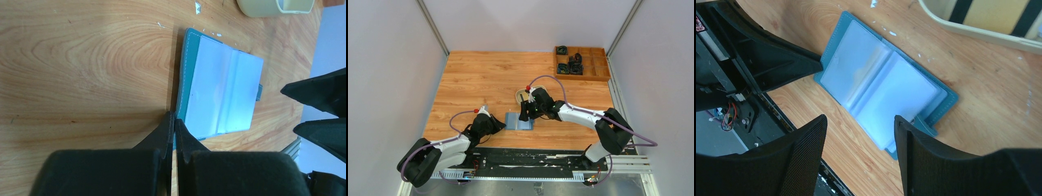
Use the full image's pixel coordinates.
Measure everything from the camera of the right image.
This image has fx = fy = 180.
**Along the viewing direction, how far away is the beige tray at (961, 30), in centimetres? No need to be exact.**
14 centimetres

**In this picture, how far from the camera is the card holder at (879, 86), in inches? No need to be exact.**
8 inches

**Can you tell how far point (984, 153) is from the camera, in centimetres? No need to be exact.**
17 centimetres

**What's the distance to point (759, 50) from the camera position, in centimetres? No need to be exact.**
20 centimetres

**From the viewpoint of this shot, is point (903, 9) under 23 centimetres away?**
yes

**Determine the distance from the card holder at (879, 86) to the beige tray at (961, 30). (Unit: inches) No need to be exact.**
4 inches

